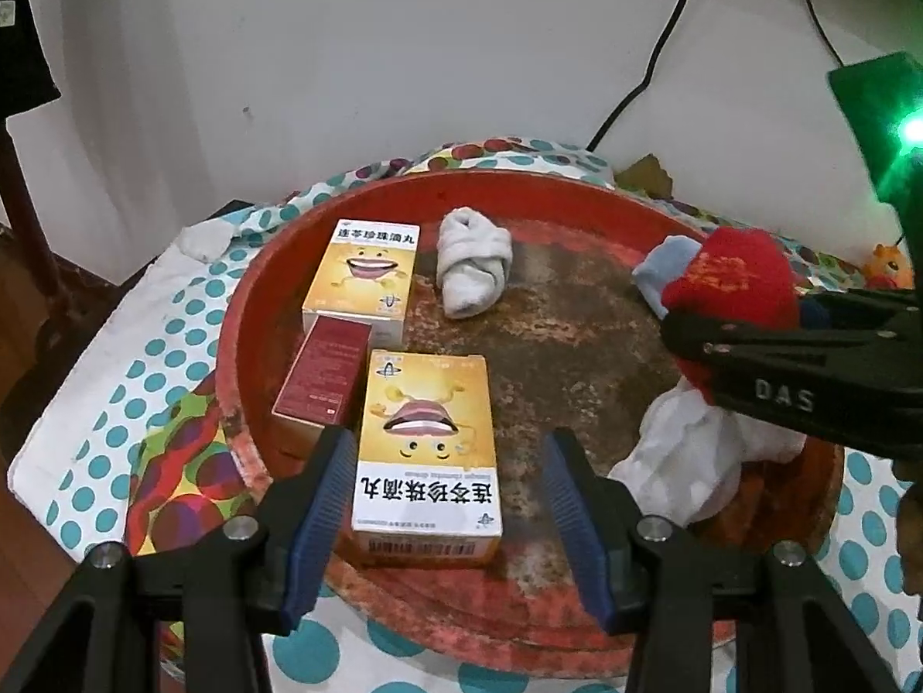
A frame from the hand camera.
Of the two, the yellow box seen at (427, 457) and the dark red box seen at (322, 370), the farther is the dark red box.
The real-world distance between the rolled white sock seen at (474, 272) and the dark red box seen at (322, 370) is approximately 105 millimeters.
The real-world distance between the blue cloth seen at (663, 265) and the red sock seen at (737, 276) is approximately 105 millimeters.
